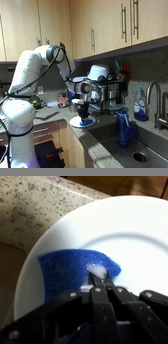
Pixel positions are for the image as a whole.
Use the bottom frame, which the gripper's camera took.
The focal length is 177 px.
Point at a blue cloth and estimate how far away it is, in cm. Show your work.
Position in the image: (64, 269)
Endpoints: (43, 278), (107, 256)
Span in pixels = sqrt((107 - 43)^2 + (278 - 256)^2) = 68 px
True span ≈ 6.6 cm
Distance from the camera = focal length * true span / span in pixels = 177 * 6.6 / 68 = 17.2 cm
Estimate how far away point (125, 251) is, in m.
0.177
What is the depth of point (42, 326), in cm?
9.1
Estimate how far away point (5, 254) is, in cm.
34.5
